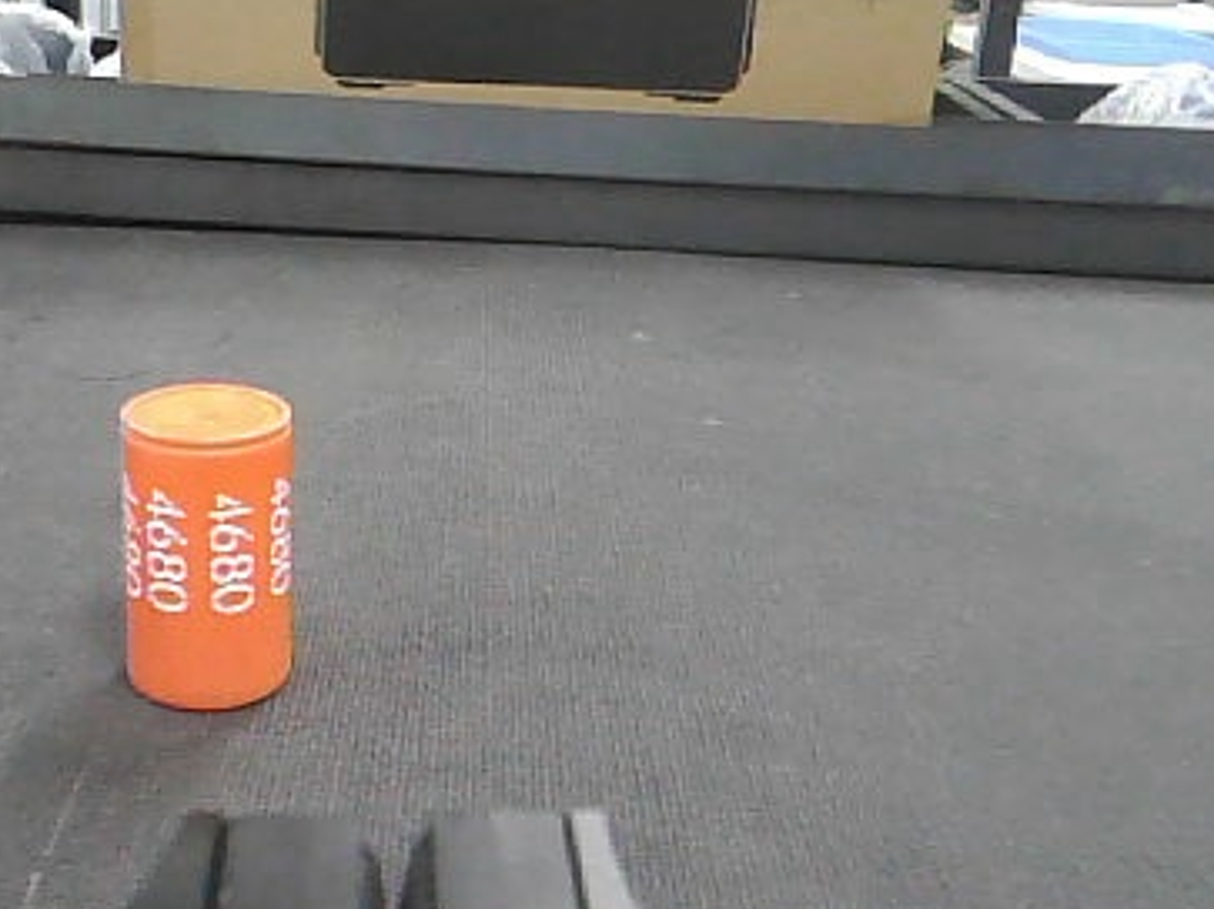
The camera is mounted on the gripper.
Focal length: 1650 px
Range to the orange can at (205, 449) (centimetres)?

42 cm

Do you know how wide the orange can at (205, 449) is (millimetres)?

43 mm

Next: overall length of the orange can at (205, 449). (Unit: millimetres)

87 mm

